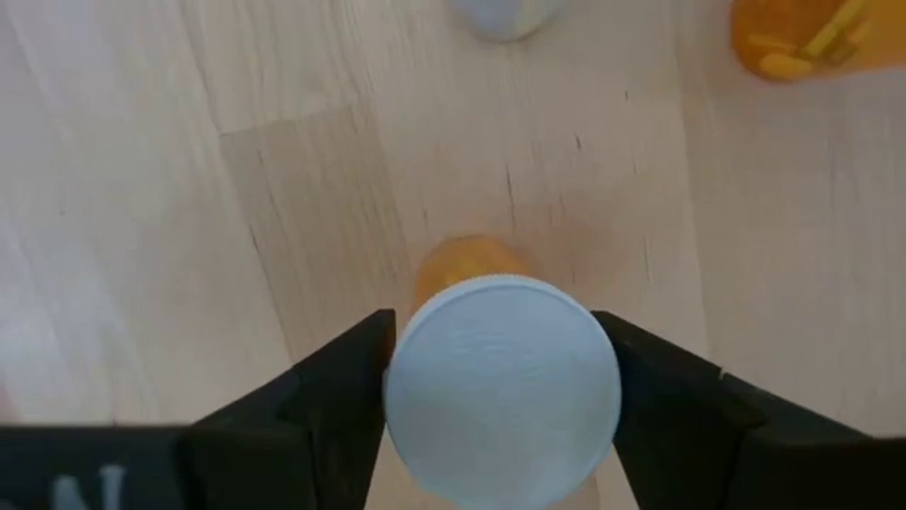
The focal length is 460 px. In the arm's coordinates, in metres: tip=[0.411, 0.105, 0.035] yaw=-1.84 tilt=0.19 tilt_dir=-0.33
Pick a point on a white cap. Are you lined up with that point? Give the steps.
White cap: pixel (501, 391)
Spot straight below the gripper: (494, 332)
Error right in the image ≈ -0.002 m
Error up in the image ≈ 0.000 m
Image right, in the arm's axes = (cos(yaw), sin(yaw)) = (cos(-1.84), sin(-1.84)) = (-0.266, -0.964)
Image up, in the arm's axes = (-sin(yaw), cos(yaw)) = (0.964, -0.266)
Move = error right × image right + error up × image up = -0.002 × (-0.266, -0.964) + 0.000 × (0.964, -0.266) = (0.001, 0.002) m
Goal = tip + move = (0.411, 0.105) + (0.001, 0.002) = (0.412, 0.107) m
Distance to move = √(0.001² + 0.002²) = 0.002 m
Lined up (within 0.02 m)? 0.002 < 0.02, so yes
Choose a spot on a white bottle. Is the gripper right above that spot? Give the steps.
White bottle: pixel (507, 20)
Spot straight below the gripper: (494, 332)
Error right in the image ≈ 0.006 m
Error up in the image ≈ 0.083 m
Image right, in the arm's axes = (cos(yaw), sin(yaw)) = (cos(-1.84), sin(-1.84)) = (-0.266, -0.964)
Image up, in the arm's axes = (-sin(yaw), cos(yaw)) = (0.964, -0.266)
Move = error right × image right + error up × image up = 0.006 × (-0.266, -0.964) + 0.083 × (0.964, -0.266) = (0.078, -0.028) m
Goal = tip + move = (0.411, 0.105) + (0.078, -0.028) = (0.489, 0.077) m
Distance to move = √(0.078² + (-0.028)²) = 0.083 m
Lined up (within 0.02 m)? 0.083 ≥ 0.02, so no
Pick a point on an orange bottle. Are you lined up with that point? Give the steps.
Orange bottle: pixel (803, 40)
Spot straight below the gripper: (494, 332)
Error right in the image ≈ 0.090 m
Error up in the image ≈ 0.076 m
Image right, in the arm's axes = (cos(yaw), sin(yaw)) = (cos(-1.84), sin(-1.84)) = (-0.266, -0.964)
Image up, in the arm's axes = (-sin(yaw), cos(yaw)) = (0.964, -0.266)
Move = error right × image right + error up × image up = 0.090 × (-0.266, -0.964) + 0.076 × (0.964, -0.266) = (0.049, -0.107) m
Goal = tip + move = (0.411, 0.105) + (0.049, -0.107) = (0.460, -0.002) m
Distance to move = √(0.049² + (-0.107)²) = 0.118 m
Lined up (within 0.02 m)? 0.118 ≥ 0.02, so no
